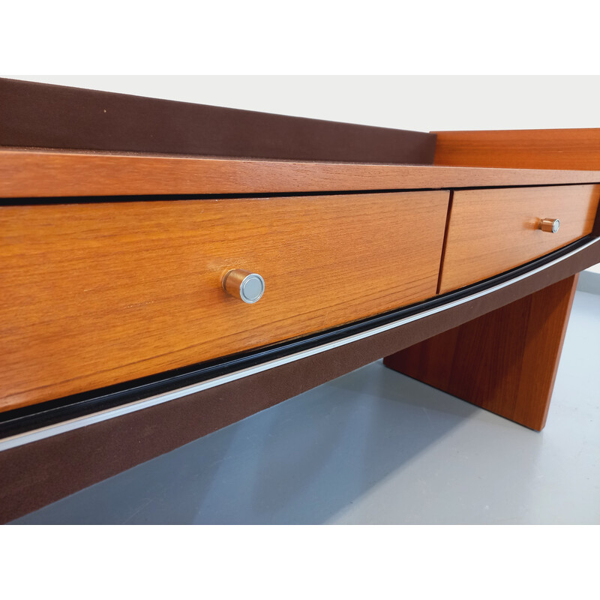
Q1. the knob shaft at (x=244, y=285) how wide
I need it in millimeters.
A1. Approx. 16 millimeters

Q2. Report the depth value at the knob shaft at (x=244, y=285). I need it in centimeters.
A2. Approx. 33.6 centimeters

